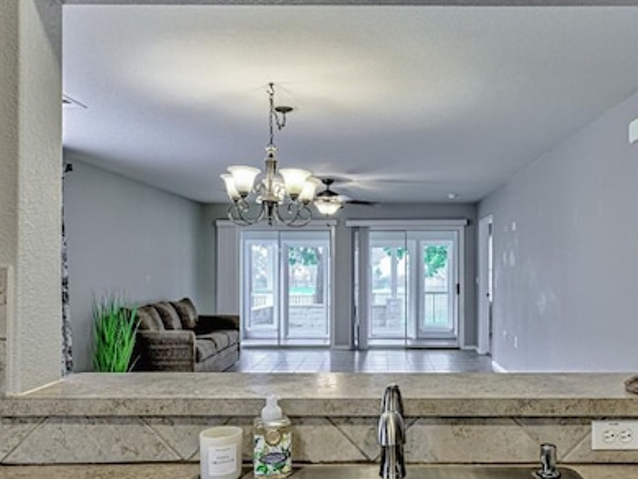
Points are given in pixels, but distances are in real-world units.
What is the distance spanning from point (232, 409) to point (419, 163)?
15.9ft

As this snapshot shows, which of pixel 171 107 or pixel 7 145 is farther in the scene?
pixel 171 107

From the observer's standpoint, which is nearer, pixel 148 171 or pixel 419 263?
pixel 148 171

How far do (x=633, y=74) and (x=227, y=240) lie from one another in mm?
7783

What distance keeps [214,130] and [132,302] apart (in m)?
3.36

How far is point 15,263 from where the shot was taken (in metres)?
1.49

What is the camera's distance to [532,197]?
227 inches

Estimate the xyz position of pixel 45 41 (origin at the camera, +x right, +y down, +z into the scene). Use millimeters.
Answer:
(-699, -508, 1607)

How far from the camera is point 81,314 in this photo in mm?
6029

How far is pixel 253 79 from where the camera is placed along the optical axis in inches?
135

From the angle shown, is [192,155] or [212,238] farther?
[212,238]

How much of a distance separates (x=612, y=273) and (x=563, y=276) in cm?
107

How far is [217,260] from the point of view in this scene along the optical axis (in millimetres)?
10075

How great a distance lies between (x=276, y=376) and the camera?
64.2 inches

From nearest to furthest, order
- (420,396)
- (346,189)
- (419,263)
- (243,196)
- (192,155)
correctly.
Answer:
1. (420,396)
2. (243,196)
3. (192,155)
4. (346,189)
5. (419,263)

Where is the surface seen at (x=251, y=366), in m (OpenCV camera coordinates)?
(-0.93, 1.80, 8.21)

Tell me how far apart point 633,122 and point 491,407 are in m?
2.76

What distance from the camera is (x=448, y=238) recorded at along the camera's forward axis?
949cm

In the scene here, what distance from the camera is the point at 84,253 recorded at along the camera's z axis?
611 cm

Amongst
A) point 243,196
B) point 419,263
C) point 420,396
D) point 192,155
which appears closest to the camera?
point 420,396

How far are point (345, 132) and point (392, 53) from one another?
1686 millimetres

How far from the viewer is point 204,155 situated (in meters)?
5.71

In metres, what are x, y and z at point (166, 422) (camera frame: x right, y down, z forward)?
(-0.36, 0.44, 1.42)
